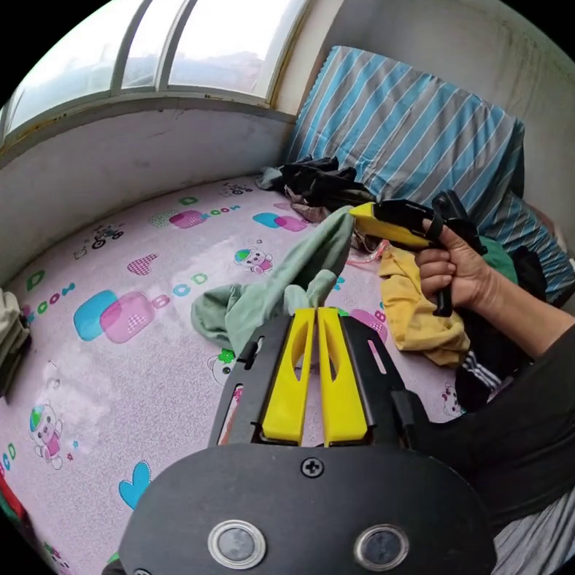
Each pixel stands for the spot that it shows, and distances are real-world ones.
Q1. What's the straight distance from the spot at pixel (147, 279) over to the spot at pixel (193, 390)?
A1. 33.9cm

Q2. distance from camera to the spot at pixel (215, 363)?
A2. 38.7cm

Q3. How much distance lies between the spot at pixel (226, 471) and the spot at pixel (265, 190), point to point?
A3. 127.8cm

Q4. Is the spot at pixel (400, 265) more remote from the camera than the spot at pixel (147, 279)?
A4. Yep

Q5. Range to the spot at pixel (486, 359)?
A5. 48.8cm

